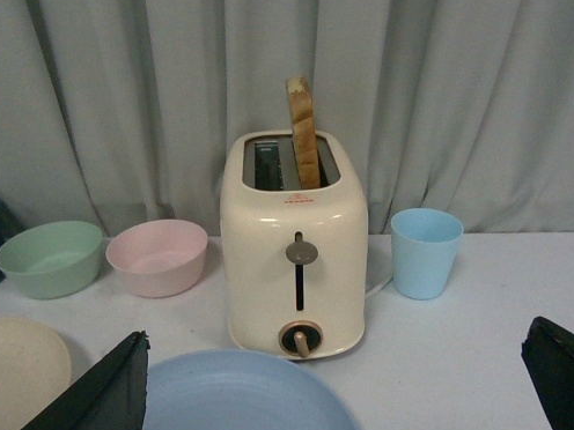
Operator: From where the fingers are now, what move reaches the blue plate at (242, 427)? Give all three directions. Answer in mm. Reply in plain English.
Robot: Roughly 39mm to the left, 253mm down and 165mm forward.
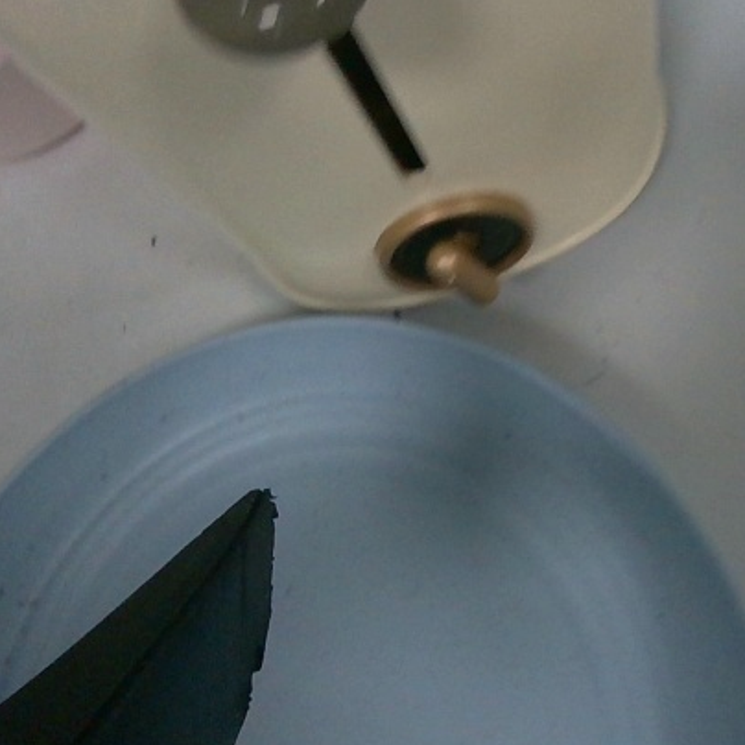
Operator: From where the fingers are now, what move reaches the light blue plate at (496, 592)? Give all three directions. Answer in mm. Reply in plain English.
Robot: Roughly 5mm to the left, 80mm down and 51mm forward.
